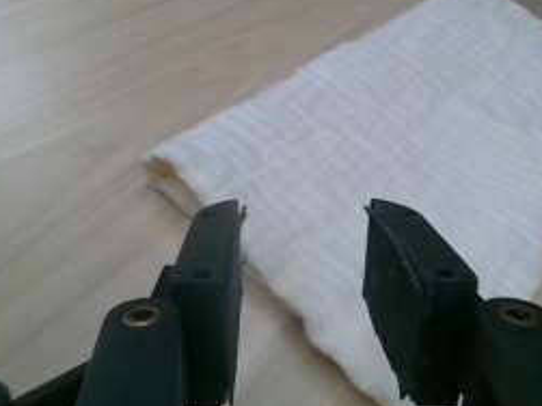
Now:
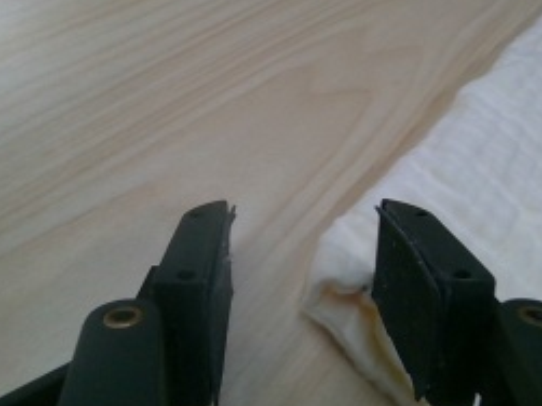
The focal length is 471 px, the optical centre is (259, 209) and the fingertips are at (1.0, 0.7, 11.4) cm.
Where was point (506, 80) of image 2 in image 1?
[332, 58]
